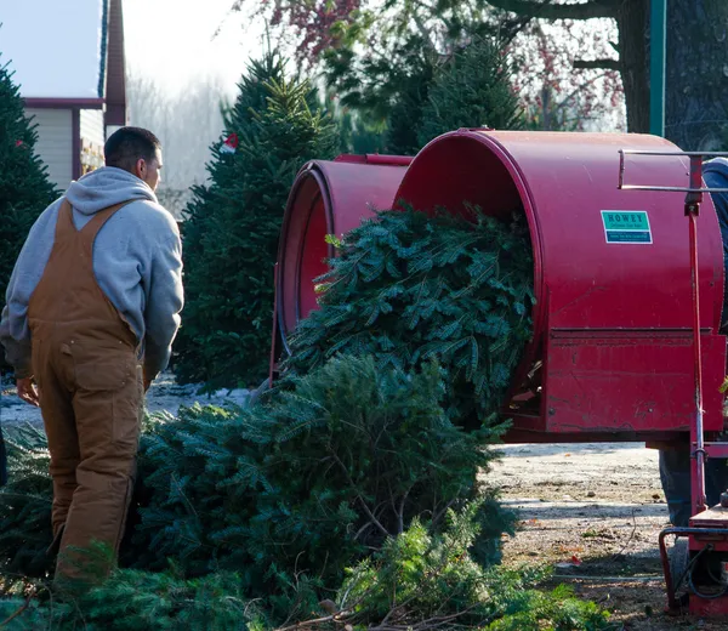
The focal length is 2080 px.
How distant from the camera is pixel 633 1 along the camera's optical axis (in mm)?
21686

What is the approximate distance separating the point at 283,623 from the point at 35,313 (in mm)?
1769

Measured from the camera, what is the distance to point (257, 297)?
66.4 ft

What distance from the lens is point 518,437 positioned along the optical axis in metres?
9.65

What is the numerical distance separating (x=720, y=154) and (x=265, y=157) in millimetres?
12636

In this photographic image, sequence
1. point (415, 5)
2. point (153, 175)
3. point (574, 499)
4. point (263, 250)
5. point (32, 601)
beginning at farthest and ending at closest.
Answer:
point (415, 5) > point (263, 250) > point (574, 499) > point (153, 175) > point (32, 601)

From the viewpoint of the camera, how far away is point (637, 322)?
30.1 ft

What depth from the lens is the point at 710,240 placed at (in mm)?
9240

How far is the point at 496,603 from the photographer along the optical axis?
277 inches

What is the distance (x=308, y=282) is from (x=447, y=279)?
6.26m

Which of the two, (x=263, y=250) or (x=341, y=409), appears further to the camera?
(x=263, y=250)

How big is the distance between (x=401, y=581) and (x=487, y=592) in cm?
36

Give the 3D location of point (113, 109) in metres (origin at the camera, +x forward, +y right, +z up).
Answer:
(54.59, -6.59, 5.41)

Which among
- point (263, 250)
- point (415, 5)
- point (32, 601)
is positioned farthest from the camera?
point (415, 5)

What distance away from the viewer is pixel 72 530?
25.1ft

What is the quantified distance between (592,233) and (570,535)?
8.23 ft

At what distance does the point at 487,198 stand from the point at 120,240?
379 centimetres

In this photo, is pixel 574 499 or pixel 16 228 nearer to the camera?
pixel 574 499

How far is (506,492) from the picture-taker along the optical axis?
13968 mm

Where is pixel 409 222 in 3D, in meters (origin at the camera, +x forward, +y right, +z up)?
(10.23, 0.22, 0.46)

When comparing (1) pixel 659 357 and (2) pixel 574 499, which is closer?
(1) pixel 659 357

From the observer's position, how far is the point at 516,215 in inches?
410

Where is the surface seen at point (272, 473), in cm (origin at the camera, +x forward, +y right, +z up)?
(749, -33, -57)
